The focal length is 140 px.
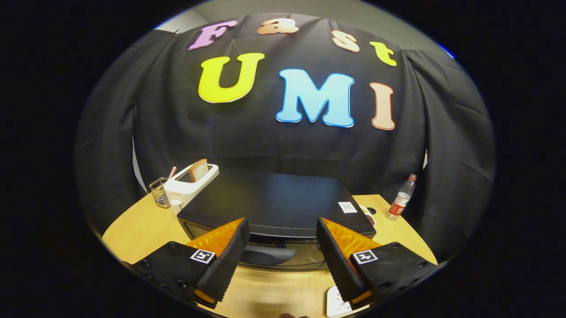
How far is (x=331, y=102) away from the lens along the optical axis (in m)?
0.551

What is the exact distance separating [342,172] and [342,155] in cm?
9.1

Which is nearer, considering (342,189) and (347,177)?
(342,189)

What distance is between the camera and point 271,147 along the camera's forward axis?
1.914 ft

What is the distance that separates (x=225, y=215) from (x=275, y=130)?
0.452 metres

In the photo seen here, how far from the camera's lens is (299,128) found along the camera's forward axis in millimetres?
573

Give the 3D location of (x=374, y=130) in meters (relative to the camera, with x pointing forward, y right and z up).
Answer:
(0.597, 0.435, 0.180)

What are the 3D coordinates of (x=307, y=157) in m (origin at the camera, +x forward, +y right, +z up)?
(0.608, 0.086, 0.018)

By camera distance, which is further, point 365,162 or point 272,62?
point 365,162

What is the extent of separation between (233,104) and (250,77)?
0.516ft

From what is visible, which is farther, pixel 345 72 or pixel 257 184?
pixel 345 72

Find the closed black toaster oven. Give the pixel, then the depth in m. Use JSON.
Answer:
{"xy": [277, 207], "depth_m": 0.228}

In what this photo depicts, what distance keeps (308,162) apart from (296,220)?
17.11 inches

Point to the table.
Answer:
(136, 225)

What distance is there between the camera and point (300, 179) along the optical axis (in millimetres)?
354

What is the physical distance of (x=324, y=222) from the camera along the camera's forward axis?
127 mm

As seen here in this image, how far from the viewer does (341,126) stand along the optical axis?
1.912 feet

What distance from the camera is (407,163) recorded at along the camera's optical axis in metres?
0.610

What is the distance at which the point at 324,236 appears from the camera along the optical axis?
0.355 feet
